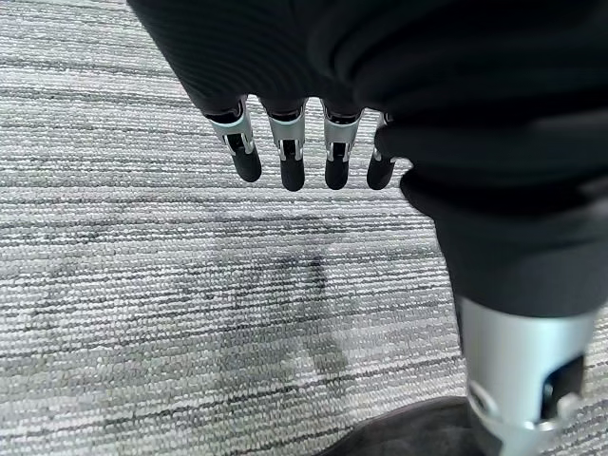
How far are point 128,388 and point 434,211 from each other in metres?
0.21

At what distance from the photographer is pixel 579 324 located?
6.0 centimetres

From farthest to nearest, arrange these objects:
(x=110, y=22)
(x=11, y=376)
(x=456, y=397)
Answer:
(x=110, y=22)
(x=456, y=397)
(x=11, y=376)

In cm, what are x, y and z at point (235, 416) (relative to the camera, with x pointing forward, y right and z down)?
(19.1, -4.8, 11.0)

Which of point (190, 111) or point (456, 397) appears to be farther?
point (190, 111)

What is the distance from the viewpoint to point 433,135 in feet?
0.19

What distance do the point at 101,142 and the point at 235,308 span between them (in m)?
0.18

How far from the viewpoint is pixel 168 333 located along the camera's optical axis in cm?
20.1

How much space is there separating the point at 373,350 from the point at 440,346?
0.190 ft

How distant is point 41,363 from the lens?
17.8cm

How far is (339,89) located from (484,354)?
7.8 cm

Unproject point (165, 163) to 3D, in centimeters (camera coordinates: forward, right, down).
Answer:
(25.2, -12.2, -6.9)

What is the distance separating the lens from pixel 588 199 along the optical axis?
0.160 feet

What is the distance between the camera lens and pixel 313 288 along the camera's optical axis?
239mm

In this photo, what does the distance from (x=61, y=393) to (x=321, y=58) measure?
22.6 centimetres

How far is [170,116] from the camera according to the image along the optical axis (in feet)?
0.89

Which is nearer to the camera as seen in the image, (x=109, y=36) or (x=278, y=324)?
(x=278, y=324)

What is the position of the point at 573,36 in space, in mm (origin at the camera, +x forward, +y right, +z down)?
(40, 36, -28)

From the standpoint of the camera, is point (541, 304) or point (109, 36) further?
point (109, 36)

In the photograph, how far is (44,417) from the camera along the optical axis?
6.63 inches

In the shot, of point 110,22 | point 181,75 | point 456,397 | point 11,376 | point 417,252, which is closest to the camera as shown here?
point 181,75

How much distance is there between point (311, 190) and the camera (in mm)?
277
